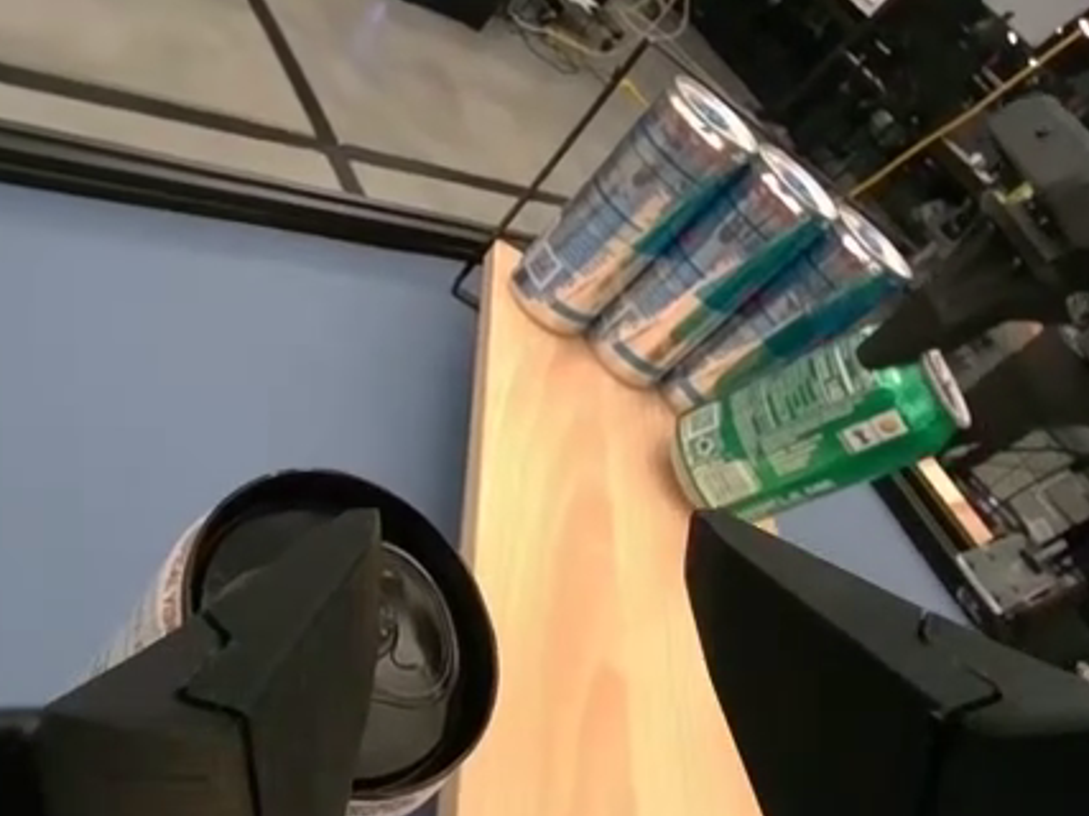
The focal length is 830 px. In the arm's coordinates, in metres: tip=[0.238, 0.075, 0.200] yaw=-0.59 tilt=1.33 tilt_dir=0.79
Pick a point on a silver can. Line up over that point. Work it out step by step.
Silver can: pixel (432, 638)
Where the gripper would land: (393, 666)
Error right in the image ≈ 0.007 m
Error up in the image ≈ 0.008 m
Image right, in the arm's axes = (cos(yaw), sin(yaw)) = (cos(-0.59), sin(-0.59)) = (0.831, -0.556)
Image up, in the arm's axes = (-sin(yaw), cos(yaw)) = (0.556, 0.831)
Move = error right × image right + error up × image up = 0.007 × (0.831, -0.556) + 0.008 × (0.556, 0.831) = (0.010, 0.003) m
Goal = tip + move = (0.238, 0.075) + (0.010, 0.003) = (0.248, 0.078) m
Length of the move = √(0.010² + 0.003²) = 0.010 m
Lined up to begin with (within 0.02 m)? 0.010 < 0.02, so yes
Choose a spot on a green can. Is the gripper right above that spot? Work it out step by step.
Green can: pixel (822, 422)
Where the gripper would land: (393, 666)
Error right in the image ≈ 0.207 m
Error up in the image ≈ 0.208 m
Image right, in the arm's axes = (cos(yaw), sin(yaw)) = (cos(-0.59), sin(-0.59)) = (0.831, -0.556)
Image up, in the arm's axes = (-sin(yaw), cos(yaw)) = (0.556, 0.831)
Move = error right × image right + error up × image up = 0.207 × (0.831, -0.556) + 0.208 × (0.556, 0.831) = (0.288, 0.058) m
Goal = tip + move = (0.238, 0.075) + (0.288, 0.058) = (0.526, 0.133) m
Length of the move = √(0.288² + 0.058²) = 0.294 m
Lined up (within 0.02 m)? 0.294 ≥ 0.02, so no
